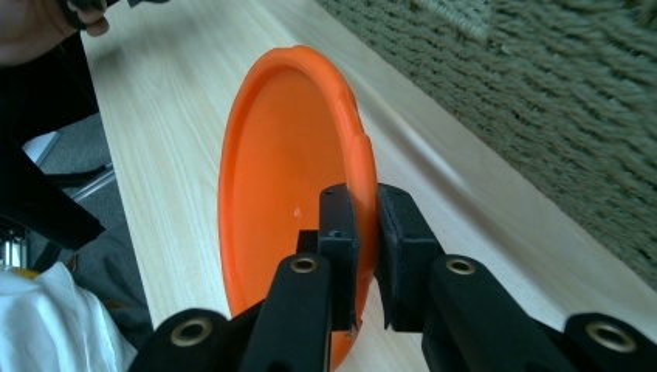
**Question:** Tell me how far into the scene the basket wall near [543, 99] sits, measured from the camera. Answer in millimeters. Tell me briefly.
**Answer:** The camera is separated from the basket wall near [543, 99] by 155mm.

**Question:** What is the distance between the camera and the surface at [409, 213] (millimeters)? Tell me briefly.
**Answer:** In camera coordinates, the surface at [409, 213] has a depth of 85mm.

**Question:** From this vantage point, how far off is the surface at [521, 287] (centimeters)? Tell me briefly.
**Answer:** The z-distance from the camera to the surface at [521, 287] is 17.7cm.

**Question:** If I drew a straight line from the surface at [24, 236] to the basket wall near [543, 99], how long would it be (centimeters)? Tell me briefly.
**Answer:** The distance of the surface at [24, 236] from the basket wall near [543, 99] is about 180.4cm.

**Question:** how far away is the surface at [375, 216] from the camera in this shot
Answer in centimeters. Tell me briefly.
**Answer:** The surface at [375, 216] appears at a camera distance of 9.3cm.

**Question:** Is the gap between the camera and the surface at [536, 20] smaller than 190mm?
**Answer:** yes

